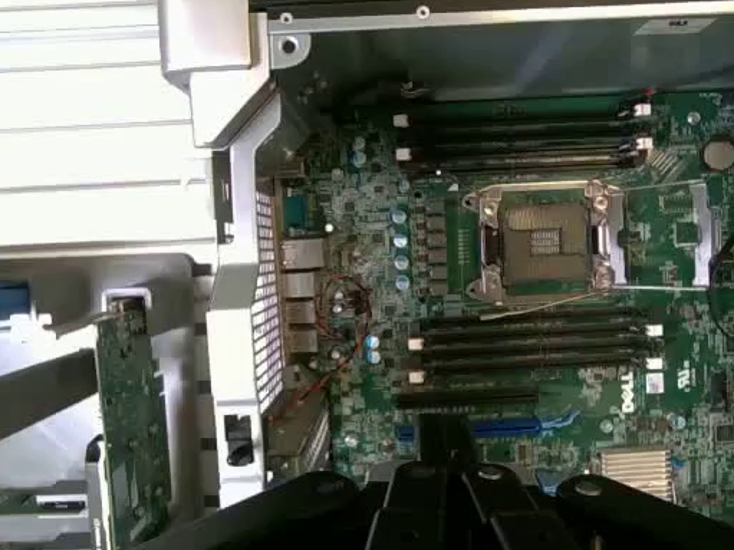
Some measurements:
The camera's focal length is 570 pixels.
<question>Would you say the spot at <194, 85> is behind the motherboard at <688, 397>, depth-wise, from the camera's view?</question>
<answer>No</answer>
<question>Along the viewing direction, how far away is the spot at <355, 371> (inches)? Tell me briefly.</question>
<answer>It's about 14.3 inches away.</answer>
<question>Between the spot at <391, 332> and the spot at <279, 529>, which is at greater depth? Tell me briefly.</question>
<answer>The spot at <391, 332>, I'd say.</answer>
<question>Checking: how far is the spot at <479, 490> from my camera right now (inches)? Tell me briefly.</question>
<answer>Close to 4.1 inches.</answer>
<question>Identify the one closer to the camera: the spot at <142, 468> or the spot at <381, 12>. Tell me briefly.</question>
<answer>I'd say the spot at <381, 12>.</answer>
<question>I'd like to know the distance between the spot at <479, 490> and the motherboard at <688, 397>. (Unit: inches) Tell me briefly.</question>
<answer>Around 12.3 inches.</answer>
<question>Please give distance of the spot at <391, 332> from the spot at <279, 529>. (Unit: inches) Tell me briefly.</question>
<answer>It's about 10.6 inches.</answer>
